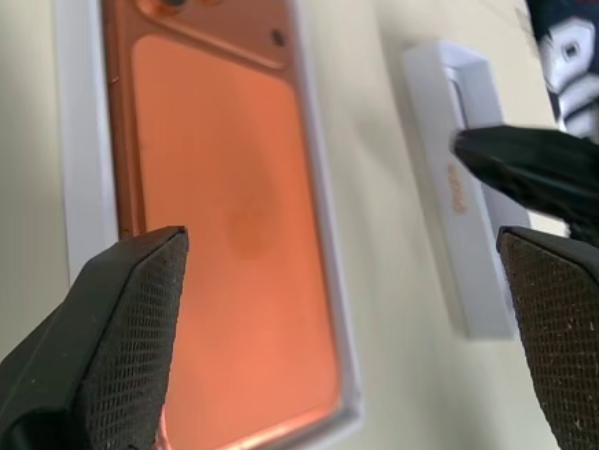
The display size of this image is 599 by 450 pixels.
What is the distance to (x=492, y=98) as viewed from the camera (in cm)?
38.8

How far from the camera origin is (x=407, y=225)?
0.29m

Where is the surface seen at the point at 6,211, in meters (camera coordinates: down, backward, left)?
(-0.003, -0.126, 0.069)

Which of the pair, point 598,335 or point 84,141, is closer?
point 598,335

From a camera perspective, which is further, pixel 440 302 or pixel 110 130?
pixel 440 302

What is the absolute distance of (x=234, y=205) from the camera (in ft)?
0.52

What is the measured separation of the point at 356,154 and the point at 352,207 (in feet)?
0.10

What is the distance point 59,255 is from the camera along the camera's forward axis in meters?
0.13

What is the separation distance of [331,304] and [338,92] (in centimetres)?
11.8

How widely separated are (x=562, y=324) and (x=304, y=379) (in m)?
0.10

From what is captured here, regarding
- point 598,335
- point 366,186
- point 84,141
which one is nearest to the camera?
point 598,335

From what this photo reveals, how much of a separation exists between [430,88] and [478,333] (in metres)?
0.15

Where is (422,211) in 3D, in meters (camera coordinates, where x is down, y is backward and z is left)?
(-0.008, -0.313, -0.071)

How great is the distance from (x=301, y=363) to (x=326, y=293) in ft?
0.09

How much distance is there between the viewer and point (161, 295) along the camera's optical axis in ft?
0.29

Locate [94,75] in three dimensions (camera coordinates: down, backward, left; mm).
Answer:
(-37, -132, 51)

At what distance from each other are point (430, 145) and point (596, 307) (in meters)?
0.27

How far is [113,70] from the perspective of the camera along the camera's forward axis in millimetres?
138

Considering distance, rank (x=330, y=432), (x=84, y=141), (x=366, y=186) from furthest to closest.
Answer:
(x=366, y=186), (x=330, y=432), (x=84, y=141)

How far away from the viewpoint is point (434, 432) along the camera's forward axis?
0.27m

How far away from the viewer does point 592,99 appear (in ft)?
3.18

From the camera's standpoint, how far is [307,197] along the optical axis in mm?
191

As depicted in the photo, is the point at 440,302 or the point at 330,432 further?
the point at 440,302
